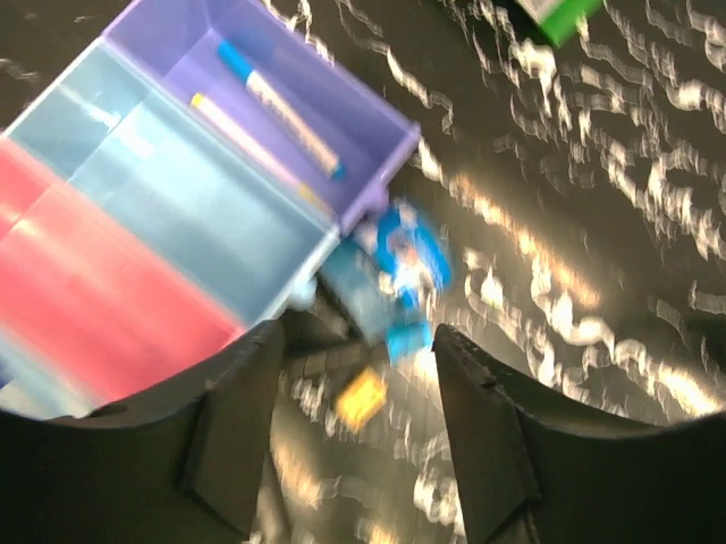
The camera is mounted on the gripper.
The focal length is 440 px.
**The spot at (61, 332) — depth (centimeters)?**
25.7 centimeters

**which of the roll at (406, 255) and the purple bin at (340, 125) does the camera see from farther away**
The purple bin

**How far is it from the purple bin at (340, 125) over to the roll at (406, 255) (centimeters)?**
11.4 centimeters

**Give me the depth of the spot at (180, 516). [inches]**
2.8 inches

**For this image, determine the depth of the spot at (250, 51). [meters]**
0.303 meters

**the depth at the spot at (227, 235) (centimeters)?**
30.5 centimeters

